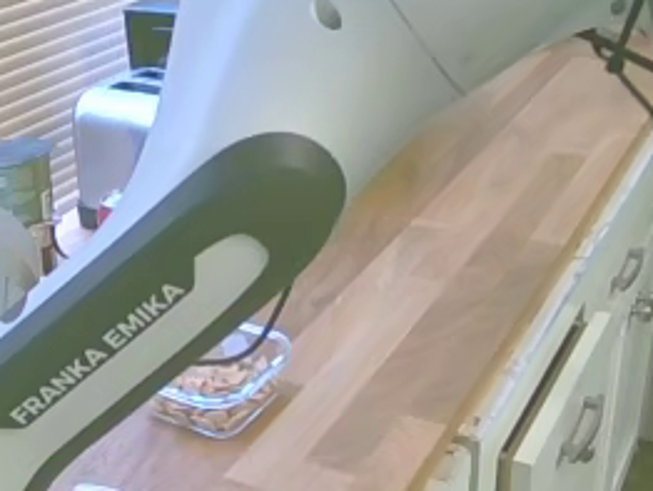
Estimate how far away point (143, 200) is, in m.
0.344
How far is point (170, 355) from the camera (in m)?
0.365
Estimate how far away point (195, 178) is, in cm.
33.5
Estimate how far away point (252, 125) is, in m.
0.335
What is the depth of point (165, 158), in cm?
34.3
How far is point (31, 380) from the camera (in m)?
0.352
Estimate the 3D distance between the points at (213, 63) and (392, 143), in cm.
7.4
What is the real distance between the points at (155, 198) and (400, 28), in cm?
10.1
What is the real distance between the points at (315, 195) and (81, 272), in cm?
8.7
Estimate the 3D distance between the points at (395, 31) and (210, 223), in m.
0.091
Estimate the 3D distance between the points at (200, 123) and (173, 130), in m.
0.012
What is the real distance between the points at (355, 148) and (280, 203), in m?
0.039
